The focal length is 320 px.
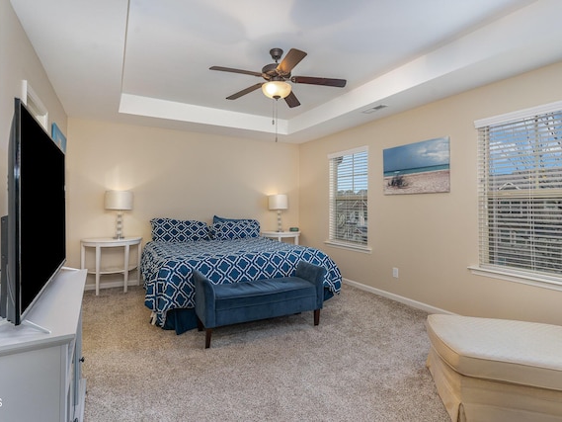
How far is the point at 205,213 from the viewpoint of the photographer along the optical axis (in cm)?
522

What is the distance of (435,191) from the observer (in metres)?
3.49

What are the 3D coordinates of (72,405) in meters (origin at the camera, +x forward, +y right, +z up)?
(1.46, -0.95, -0.89)

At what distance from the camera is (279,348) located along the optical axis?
265cm

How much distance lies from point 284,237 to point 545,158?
383 centimetres

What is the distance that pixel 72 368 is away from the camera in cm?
148

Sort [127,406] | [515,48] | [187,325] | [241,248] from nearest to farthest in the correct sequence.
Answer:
[127,406] → [515,48] → [187,325] → [241,248]

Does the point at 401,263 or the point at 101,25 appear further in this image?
the point at 401,263

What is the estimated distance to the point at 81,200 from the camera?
14.5 feet

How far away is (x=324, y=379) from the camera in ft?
7.15

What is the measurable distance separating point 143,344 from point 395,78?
3509 millimetres

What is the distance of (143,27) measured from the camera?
257 cm

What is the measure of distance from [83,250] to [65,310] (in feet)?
10.8

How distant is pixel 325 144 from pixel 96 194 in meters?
3.55

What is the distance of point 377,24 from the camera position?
2517 millimetres

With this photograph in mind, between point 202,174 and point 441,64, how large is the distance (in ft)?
12.0

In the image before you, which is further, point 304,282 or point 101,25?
point 304,282

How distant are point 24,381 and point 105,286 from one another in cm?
389

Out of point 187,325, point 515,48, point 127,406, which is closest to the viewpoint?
point 127,406

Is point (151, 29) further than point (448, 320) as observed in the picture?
Yes

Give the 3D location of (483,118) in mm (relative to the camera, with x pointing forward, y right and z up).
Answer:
(3041, 1957, 896)

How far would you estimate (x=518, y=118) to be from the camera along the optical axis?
2779 millimetres

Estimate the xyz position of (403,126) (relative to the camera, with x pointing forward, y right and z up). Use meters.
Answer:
(3.89, 1.51, 1.03)
